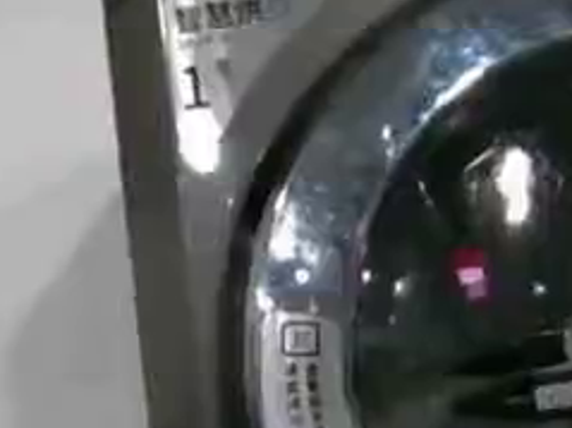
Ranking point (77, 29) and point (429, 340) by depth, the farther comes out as point (77, 29).
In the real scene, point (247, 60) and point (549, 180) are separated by twenty-four centimetres, point to point.
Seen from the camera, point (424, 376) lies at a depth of fifty-eight centimetres.
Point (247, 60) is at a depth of fifty-nine centimetres.
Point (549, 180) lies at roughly sixty-two centimetres from the camera.
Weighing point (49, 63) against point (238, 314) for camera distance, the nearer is point (238, 314).
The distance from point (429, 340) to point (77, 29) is ninety-one centimetres.
